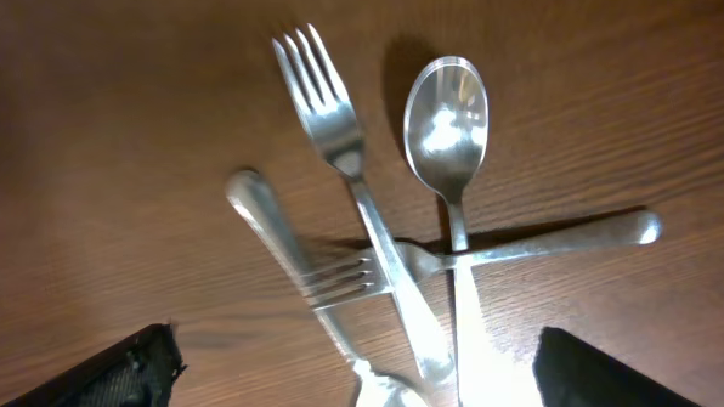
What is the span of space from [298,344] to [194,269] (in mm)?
67

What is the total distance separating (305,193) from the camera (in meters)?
0.203

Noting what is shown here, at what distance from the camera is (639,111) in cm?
21.1

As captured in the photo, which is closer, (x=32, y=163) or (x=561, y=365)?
(x=561, y=365)

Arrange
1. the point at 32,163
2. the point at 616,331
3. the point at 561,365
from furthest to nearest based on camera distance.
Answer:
the point at 616,331, the point at 32,163, the point at 561,365

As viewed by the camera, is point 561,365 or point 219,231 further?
point 219,231

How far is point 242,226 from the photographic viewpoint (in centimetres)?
20.2

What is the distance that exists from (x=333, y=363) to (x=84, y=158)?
0.167 m

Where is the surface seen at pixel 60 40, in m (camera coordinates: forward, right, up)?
(0.187, -0.148, 0.080)

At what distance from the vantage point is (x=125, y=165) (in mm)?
195

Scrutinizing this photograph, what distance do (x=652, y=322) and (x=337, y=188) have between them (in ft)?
0.630

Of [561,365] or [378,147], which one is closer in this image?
[561,365]

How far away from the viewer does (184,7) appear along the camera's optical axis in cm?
19.0

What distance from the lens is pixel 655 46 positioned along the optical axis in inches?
8.19

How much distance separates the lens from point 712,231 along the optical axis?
220 mm

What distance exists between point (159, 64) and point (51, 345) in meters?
0.157

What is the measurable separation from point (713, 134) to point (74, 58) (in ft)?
1.096

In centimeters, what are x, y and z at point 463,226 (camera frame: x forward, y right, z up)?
(21.0, 5.4, -1.2)

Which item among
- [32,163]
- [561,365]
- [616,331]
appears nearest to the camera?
[561,365]

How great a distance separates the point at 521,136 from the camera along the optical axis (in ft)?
0.682

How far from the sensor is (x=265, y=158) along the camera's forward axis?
0.200 m

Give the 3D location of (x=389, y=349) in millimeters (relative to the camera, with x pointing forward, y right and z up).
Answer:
(214, 15, -79)
